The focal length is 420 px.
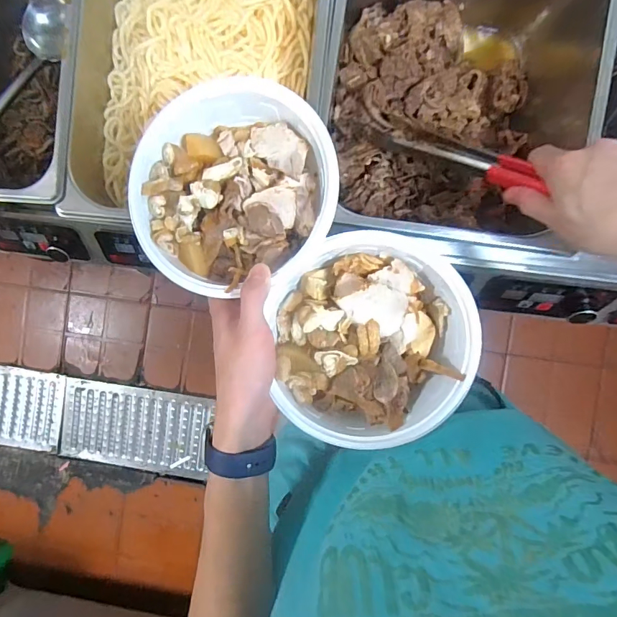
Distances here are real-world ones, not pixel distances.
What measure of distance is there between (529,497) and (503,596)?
0.074m

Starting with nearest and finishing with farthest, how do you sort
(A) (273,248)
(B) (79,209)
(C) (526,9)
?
(A) (273,248), (B) (79,209), (C) (526,9)

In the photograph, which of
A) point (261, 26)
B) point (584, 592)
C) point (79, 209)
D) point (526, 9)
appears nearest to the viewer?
point (584, 592)

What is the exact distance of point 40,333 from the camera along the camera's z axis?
1.432m

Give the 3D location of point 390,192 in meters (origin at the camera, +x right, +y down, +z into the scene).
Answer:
(0.089, -0.133, 0.509)

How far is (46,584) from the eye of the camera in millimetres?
1387

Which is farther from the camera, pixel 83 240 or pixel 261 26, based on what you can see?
pixel 83 240

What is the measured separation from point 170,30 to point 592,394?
156.7 centimetres

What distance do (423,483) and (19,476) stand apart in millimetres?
1764

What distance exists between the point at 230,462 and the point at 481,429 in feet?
0.667

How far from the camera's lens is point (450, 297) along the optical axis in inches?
13.79

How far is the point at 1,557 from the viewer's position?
4.268 feet

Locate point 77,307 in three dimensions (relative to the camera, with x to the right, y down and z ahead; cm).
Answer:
(-86.4, -0.4, 143.7)

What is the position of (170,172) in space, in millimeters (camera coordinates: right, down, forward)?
(-123, -119, 354)

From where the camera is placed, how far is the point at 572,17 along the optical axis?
0.495 meters

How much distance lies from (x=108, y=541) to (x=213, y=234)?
156.7cm

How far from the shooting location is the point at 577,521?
0.848 feet

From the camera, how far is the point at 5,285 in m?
1.448

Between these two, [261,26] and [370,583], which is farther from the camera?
[261,26]

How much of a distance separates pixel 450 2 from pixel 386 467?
1.782 ft

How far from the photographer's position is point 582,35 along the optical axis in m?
0.494

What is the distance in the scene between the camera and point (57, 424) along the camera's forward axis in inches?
57.23

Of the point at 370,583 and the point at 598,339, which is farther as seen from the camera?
the point at 598,339
